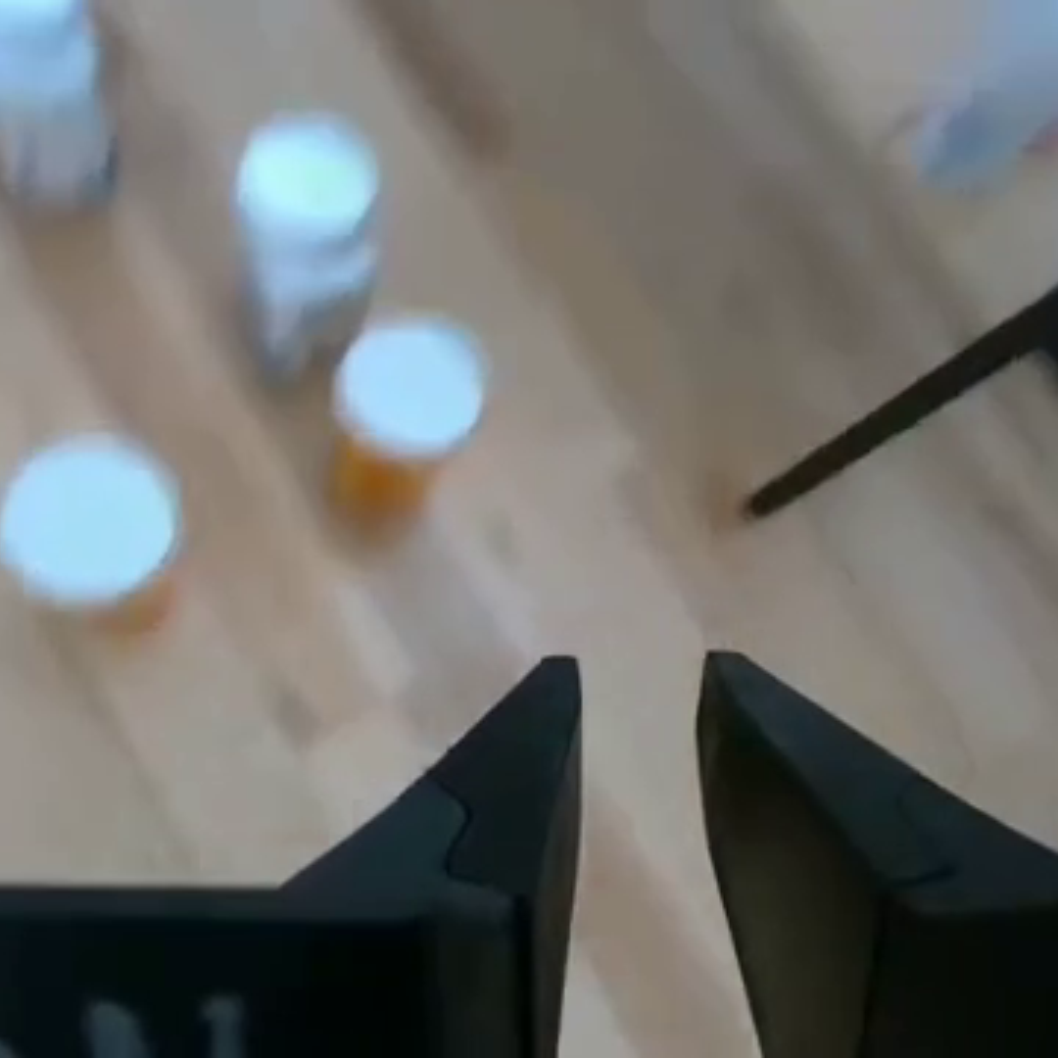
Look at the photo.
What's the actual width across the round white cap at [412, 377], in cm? 4.7 centimeters
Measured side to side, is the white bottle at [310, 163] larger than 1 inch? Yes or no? yes
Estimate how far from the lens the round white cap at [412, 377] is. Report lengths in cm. 30.7 centimeters
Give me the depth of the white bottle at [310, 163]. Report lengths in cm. 28.4 centimeters
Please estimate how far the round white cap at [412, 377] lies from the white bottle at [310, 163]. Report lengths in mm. 70 millimeters
